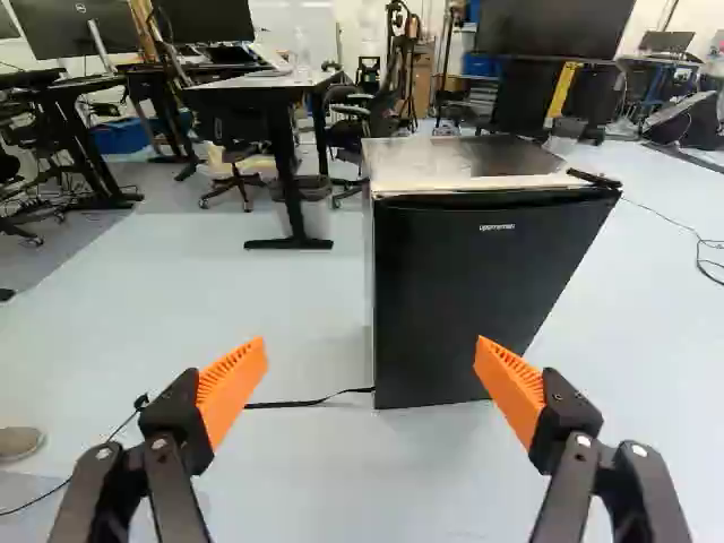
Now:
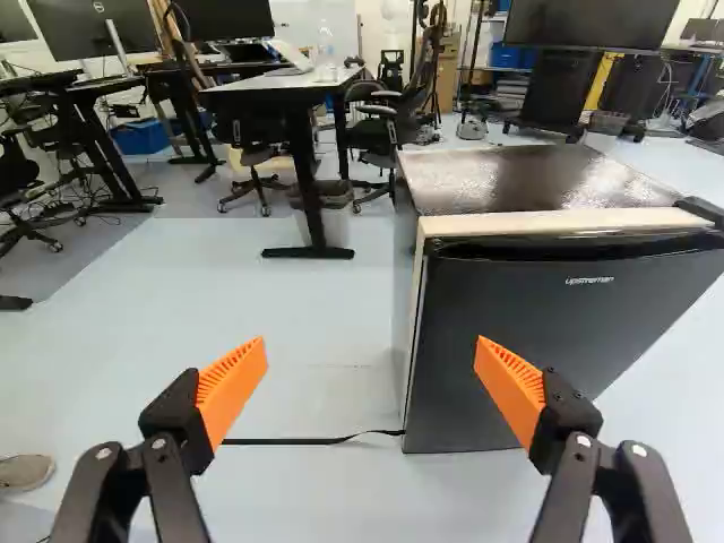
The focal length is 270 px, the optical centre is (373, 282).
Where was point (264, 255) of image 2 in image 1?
[245, 246]
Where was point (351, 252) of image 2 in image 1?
[330, 243]
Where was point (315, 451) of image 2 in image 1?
[295, 412]
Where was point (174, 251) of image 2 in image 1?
[157, 244]
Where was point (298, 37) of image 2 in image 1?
[277, 42]
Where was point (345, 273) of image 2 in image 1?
[324, 261]
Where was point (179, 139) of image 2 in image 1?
[159, 139]
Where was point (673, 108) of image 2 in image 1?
[631, 113]
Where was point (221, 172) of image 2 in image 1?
[201, 170]
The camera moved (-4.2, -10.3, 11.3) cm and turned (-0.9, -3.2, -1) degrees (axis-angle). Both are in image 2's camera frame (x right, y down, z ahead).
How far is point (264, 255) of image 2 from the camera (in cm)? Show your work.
Same point in image 1: (245, 246)
Lens distortion: small
Without the rotation = (245, 246) rotated by (0.9, 3.2, 1) degrees = (263, 241)
Disparity in y = 241 - 255 = -14 px
Pixels from centre = 241 - 282 = -41 px
Depth = (focal length * move down - pixels from centre * move ahead) / disparity = (270 * (-10.3) - (-41) * 11.3) / (-14) = (-2781 - (-463.3)) / (-14) = -2317.7 / (-14) = 165.5 cm
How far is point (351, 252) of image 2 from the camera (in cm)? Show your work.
Same point in image 1: (330, 243)
Lens distortion: small
Without the rotation = (330, 243) rotated by (0.9, 3.2, 1) degrees = (346, 238)
Disparity in y = 238 - 252 = -14 px
Pixels from centre = 238 - 282 = -44 px
Depth = (focal length * move down - pixels from centre * move ahead) / disparity = (270 * (-10.3) - (-44) * 11.3) / (-14) = (-2781 - (-497.2)) / (-14) = -2283.8 / (-14) = 163.1 cm
